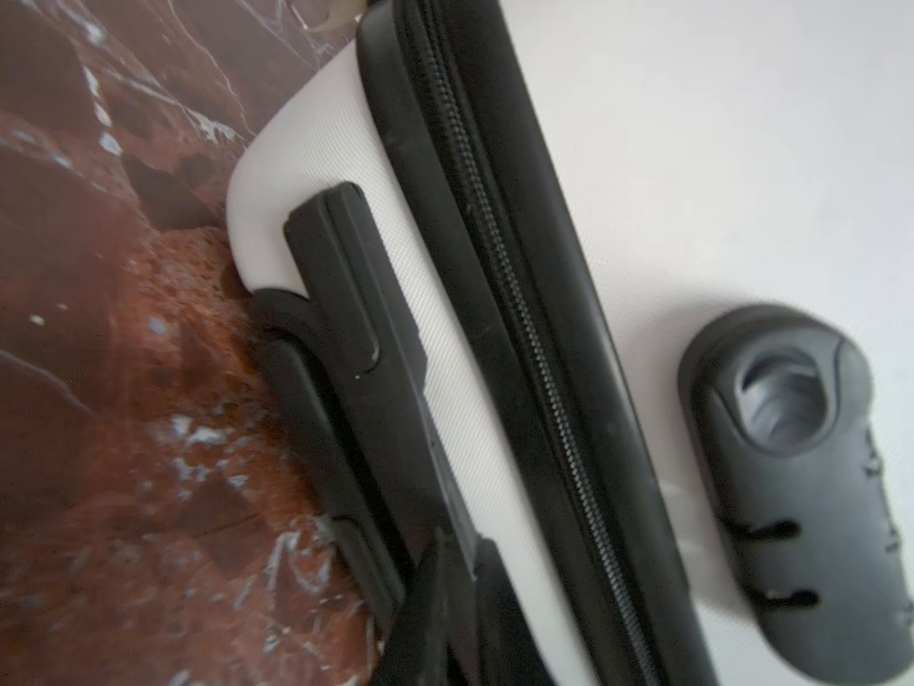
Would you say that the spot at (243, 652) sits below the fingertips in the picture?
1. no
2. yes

2

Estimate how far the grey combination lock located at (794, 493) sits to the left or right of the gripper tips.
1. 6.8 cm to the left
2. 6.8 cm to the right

2

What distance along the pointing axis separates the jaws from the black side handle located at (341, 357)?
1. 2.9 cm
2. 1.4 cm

1

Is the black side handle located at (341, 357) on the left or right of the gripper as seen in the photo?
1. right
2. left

2

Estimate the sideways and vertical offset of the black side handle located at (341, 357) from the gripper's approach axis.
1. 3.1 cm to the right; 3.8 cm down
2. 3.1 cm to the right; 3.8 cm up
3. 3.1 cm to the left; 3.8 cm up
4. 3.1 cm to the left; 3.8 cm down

3

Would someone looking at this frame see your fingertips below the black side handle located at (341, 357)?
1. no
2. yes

2

